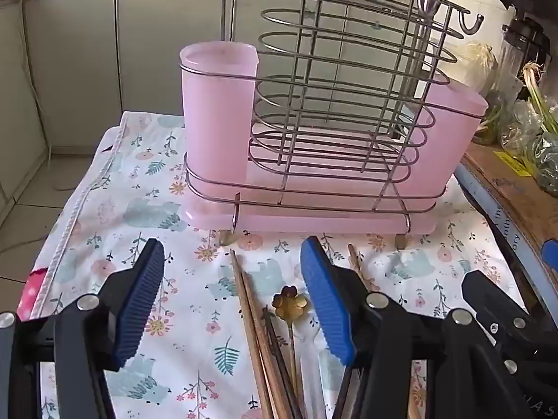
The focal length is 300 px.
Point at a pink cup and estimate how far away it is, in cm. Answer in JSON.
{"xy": [218, 104], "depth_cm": 21.2}
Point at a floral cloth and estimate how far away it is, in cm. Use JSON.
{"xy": [185, 399], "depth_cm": 15.9}
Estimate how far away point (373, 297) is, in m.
0.073
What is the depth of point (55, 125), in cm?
109.1
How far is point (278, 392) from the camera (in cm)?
16.0
